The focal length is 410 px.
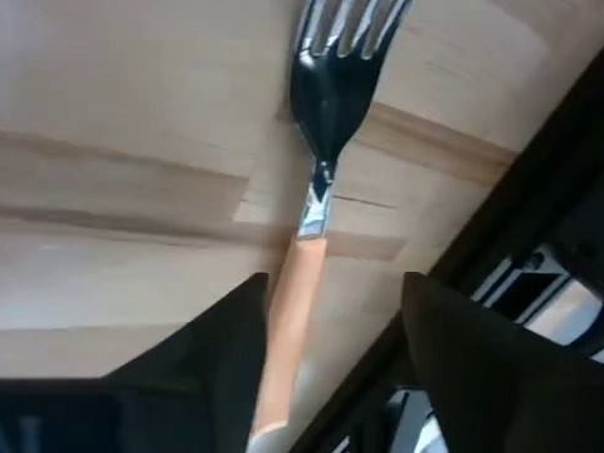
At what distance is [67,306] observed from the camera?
114 mm

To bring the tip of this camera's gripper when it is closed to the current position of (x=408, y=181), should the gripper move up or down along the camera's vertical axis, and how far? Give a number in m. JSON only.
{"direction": "up", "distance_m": 0.032}

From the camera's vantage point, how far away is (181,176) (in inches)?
3.96

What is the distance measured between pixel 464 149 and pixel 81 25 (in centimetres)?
10.9

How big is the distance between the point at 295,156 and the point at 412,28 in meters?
0.042

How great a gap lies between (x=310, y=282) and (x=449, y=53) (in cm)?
7.6

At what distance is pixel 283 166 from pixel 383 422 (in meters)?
0.143

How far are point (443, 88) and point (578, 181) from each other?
0.194ft

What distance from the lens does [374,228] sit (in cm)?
13.9

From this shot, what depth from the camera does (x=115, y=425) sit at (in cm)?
3.4

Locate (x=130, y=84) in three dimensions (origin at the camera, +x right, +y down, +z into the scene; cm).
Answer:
(-3.5, -2.9, 8.3)

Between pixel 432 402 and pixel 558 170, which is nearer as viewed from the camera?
pixel 432 402

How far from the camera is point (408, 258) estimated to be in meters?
0.158

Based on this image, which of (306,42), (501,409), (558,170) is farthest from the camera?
(558,170)

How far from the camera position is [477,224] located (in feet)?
0.504

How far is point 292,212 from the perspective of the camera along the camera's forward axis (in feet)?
0.398

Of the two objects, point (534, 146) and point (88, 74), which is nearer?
point (88, 74)

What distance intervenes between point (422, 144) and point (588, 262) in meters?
0.070

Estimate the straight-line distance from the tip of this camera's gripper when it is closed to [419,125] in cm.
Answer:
5.2

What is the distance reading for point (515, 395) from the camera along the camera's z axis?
2.43 inches

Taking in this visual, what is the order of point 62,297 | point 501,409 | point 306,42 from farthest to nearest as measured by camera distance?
point 62,297, point 306,42, point 501,409

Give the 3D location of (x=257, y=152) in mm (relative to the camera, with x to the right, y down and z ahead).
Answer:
(-11, -19, 104)

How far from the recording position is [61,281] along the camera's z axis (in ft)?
0.353

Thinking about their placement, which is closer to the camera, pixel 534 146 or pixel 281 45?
pixel 281 45

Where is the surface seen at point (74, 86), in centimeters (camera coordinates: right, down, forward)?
(-4.4, -2.7, 7.9)

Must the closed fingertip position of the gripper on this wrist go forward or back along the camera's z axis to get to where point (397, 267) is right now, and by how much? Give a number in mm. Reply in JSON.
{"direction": "forward", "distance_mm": 50}

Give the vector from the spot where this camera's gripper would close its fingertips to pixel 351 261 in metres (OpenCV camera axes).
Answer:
(0.006, -0.005, 0.037)
